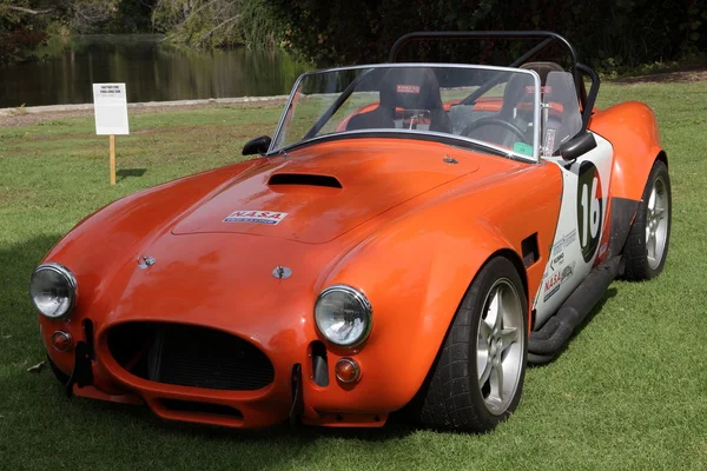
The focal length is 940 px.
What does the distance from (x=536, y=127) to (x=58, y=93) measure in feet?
89.6

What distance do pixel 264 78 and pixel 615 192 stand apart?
2868 cm

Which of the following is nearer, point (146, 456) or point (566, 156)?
point (146, 456)

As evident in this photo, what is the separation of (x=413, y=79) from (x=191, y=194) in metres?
1.45

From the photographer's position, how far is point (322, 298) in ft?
11.3

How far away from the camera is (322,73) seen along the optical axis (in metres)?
5.70

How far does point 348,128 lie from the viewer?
17.5ft

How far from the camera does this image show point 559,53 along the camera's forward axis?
907 inches

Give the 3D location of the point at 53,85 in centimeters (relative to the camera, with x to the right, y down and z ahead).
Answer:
(-1051, -527, 3297)

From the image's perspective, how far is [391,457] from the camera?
3648 mm

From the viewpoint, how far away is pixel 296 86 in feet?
18.9

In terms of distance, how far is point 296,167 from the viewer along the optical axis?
186 inches

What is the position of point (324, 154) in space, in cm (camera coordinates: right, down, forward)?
(-15, -43, 500)

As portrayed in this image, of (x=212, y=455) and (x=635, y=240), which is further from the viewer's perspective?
(x=635, y=240)

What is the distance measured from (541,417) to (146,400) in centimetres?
165

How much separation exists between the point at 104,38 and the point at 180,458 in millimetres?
68857

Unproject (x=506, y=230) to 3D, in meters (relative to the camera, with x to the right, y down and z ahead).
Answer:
(0.67, -0.02, 4.12)

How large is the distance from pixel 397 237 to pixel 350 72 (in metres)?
2.14

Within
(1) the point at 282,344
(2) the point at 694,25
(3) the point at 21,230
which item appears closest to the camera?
(1) the point at 282,344

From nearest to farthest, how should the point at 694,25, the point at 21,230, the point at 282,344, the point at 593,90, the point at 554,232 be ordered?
the point at 282,344 < the point at 554,232 < the point at 593,90 < the point at 21,230 < the point at 694,25

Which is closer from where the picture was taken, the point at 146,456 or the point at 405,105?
the point at 146,456

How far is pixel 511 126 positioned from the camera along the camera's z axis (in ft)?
16.4

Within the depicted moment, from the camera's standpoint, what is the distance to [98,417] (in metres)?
4.09
